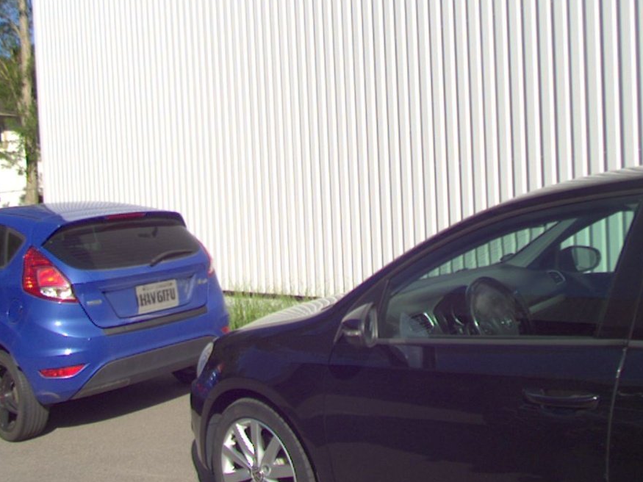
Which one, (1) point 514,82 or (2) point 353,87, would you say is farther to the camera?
(2) point 353,87

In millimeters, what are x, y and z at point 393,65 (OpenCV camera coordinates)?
(784, -1864, 8008)

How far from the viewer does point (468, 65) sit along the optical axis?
7401 mm

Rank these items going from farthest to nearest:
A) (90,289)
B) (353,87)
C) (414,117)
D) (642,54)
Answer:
(353,87), (414,117), (642,54), (90,289)

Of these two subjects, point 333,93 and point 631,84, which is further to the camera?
point 333,93

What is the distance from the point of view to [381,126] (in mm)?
8158

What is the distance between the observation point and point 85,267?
14.8 feet

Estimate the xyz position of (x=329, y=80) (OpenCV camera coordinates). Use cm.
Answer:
(10, -184, 859)

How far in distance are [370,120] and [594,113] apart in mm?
2538

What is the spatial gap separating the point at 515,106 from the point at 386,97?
59.9 inches

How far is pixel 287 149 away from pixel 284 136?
172 millimetres

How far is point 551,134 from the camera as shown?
22.6ft

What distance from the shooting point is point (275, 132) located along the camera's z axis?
924 centimetres

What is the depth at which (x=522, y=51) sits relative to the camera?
7011 mm

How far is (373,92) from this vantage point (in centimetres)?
821

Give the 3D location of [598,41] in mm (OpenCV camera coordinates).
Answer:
(2440, -1710, 6524)

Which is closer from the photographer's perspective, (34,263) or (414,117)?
(34,263)

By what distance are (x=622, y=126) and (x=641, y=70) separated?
471 millimetres

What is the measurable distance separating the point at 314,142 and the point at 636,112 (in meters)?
3.71

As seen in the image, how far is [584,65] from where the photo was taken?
664cm

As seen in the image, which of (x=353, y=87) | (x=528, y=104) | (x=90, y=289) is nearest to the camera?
(x=90, y=289)

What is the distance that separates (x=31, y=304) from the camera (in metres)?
4.33

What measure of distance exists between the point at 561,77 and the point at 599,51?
1.30ft
